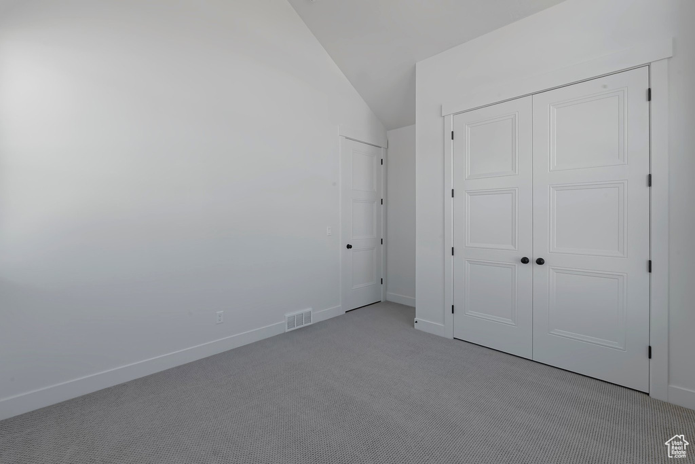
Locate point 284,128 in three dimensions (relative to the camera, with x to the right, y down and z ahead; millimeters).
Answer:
(-716, -1164, 3738)

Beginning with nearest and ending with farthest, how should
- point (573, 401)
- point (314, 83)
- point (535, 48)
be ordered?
point (573, 401), point (535, 48), point (314, 83)

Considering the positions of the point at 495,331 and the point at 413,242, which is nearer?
the point at 495,331

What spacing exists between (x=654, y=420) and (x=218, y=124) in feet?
13.2

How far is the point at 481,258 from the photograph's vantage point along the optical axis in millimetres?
3270

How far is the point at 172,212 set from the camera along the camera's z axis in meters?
2.89

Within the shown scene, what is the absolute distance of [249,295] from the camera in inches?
135

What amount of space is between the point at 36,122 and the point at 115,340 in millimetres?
1649

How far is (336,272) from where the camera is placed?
4340 millimetres

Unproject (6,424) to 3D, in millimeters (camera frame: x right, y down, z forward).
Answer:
(-2127, 1202, 2066)

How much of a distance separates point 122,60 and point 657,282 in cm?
429

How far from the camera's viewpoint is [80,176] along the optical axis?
95.4 inches

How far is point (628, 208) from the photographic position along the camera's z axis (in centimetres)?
243

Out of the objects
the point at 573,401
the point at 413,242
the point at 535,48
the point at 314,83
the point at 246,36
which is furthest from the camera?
the point at 413,242

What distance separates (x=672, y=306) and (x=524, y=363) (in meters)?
1.13

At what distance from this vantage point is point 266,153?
3.58m

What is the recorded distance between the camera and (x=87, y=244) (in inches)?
96.7

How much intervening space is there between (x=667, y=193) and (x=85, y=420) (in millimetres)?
4135

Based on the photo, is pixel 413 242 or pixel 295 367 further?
pixel 413 242

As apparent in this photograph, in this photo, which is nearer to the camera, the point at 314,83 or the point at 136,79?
the point at 136,79

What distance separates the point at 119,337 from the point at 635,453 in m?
3.46

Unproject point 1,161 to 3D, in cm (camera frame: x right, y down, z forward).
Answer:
(-224, -46, 214)

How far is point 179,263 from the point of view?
294 centimetres
